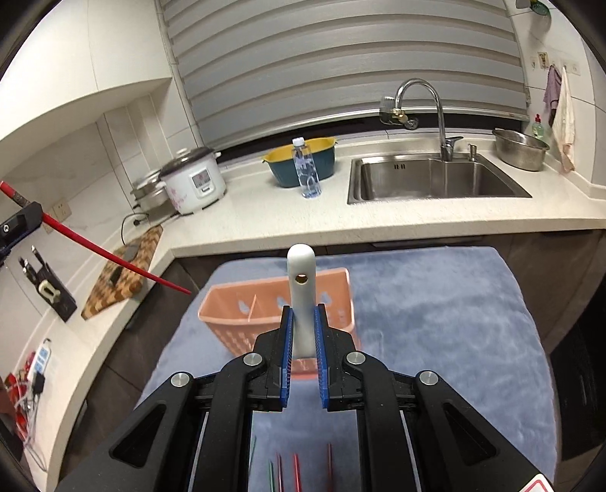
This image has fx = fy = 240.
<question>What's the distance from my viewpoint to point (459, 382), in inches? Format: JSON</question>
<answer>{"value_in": 8.7}</answer>
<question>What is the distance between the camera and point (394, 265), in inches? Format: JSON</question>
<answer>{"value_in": 17.7}</answer>
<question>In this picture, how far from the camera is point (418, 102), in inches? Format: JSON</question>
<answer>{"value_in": 30.9}</answer>
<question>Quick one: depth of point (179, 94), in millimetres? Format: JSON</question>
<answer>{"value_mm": 901}</answer>
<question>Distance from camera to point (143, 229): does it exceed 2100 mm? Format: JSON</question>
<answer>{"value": false}</answer>
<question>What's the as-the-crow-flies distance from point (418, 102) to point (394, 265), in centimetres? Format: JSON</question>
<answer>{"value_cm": 79.8}</answer>
